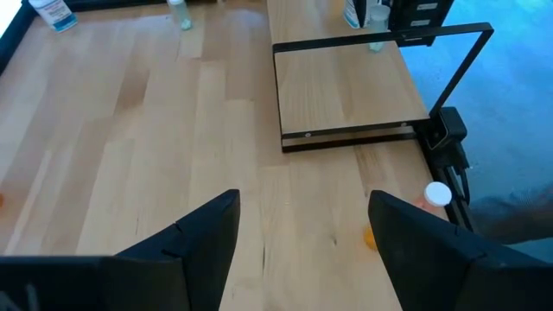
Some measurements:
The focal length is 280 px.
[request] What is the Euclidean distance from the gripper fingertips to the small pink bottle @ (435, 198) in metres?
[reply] The straight-line distance between the gripper tips and the small pink bottle @ (435, 198) is 0.246 m.
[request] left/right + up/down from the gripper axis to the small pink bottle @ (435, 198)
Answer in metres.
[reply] The alignment correction needed for the small pink bottle @ (435, 198) in the end effector's frame is 0.156 m to the right and 0.086 m down.
